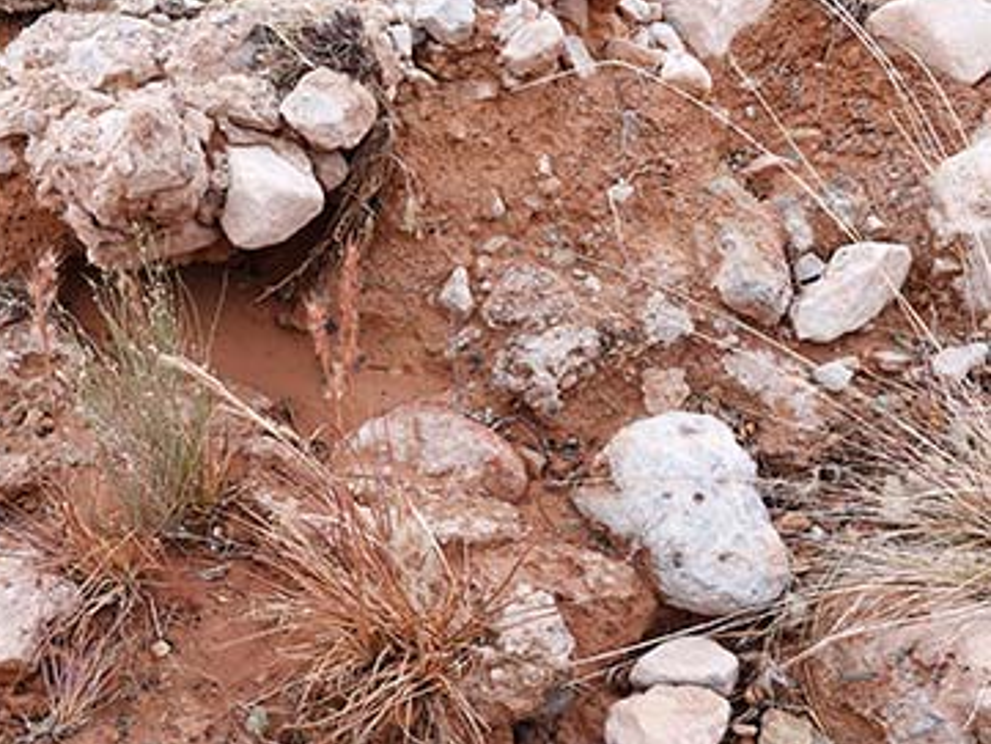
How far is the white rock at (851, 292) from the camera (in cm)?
294.1
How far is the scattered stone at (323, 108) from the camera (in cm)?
283.2
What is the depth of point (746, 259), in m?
2.969
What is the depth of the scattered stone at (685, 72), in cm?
318.2
